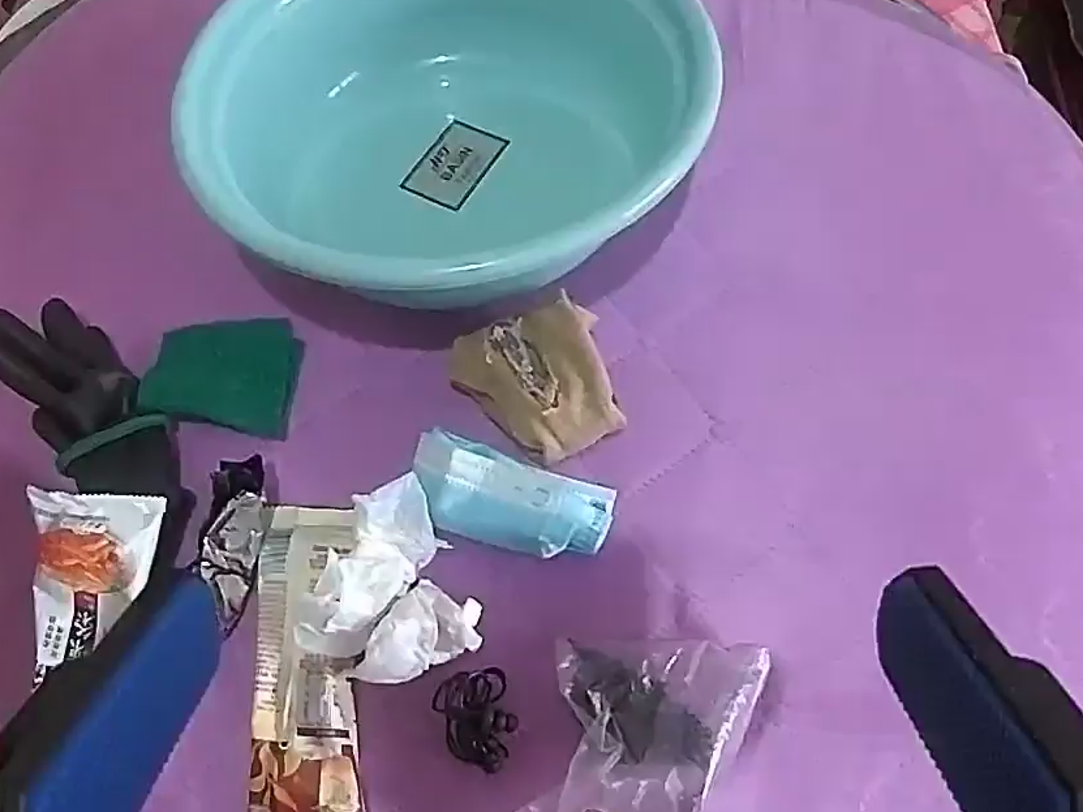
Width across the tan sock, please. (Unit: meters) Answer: 0.056 m
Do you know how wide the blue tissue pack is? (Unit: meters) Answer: 0.037 m
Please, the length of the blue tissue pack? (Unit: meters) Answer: 0.089 m
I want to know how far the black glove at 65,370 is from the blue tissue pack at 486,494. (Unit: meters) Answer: 0.221 m
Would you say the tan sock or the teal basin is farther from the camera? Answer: the teal basin
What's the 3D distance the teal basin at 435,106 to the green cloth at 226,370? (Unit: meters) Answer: 0.204 m
